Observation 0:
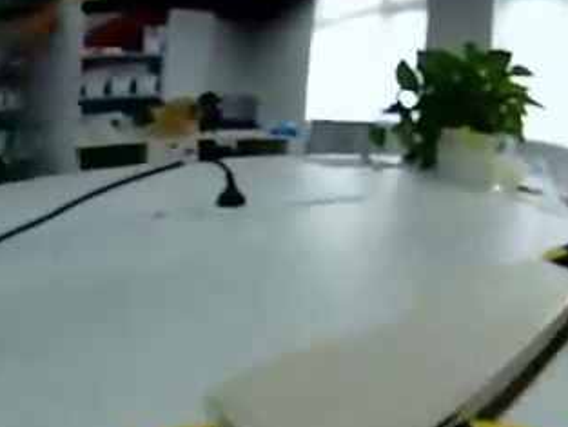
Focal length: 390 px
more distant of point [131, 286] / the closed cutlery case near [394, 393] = point [131, 286]
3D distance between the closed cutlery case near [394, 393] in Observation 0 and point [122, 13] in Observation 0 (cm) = 533
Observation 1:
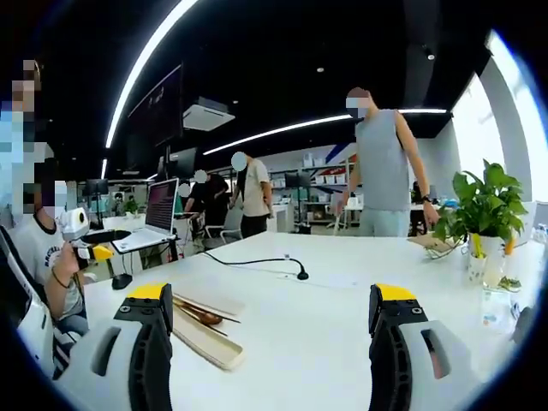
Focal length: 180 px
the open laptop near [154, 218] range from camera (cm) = 75
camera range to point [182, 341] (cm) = 24
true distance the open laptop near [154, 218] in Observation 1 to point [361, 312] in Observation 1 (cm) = 91
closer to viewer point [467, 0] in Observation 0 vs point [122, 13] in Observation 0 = point [467, 0] in Observation 0
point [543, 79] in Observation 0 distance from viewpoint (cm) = 200
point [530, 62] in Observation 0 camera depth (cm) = 207
